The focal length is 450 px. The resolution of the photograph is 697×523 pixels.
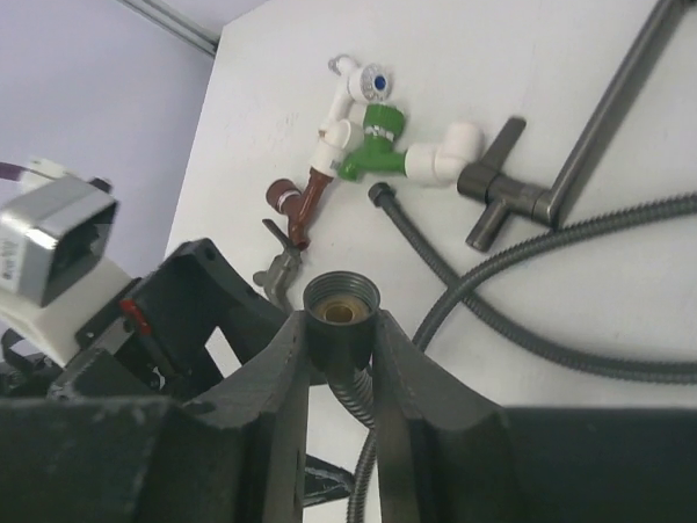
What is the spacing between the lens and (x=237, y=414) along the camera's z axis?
0.225ft

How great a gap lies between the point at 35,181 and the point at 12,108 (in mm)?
636

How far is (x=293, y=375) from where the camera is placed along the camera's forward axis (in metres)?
0.095

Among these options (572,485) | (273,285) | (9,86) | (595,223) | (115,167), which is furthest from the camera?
(115,167)

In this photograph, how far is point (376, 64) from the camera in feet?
1.652

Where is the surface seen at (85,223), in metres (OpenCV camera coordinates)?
(-0.104, -0.015, 0.177)

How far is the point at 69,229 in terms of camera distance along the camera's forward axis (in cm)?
16.9

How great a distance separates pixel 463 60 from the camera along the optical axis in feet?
1.391

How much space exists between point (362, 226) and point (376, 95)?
136 millimetres

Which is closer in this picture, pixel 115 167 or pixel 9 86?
pixel 9 86

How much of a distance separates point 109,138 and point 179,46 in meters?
0.222

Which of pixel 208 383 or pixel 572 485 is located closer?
pixel 572 485

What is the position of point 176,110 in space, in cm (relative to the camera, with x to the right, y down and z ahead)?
(-31.8, -27.9, 83.6)

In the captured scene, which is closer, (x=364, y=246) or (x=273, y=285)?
(x=364, y=246)

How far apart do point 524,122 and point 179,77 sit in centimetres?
69.4

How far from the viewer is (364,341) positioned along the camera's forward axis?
0.131 metres

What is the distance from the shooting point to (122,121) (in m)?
0.769

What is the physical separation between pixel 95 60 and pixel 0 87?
0.145 meters

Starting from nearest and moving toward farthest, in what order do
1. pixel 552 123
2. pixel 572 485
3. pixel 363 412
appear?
1. pixel 572 485
2. pixel 363 412
3. pixel 552 123

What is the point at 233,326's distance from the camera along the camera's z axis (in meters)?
0.254

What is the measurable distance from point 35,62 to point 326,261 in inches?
22.39

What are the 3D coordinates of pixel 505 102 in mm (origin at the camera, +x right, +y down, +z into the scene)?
(133, -135, 384)

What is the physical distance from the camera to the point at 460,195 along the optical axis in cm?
37.2
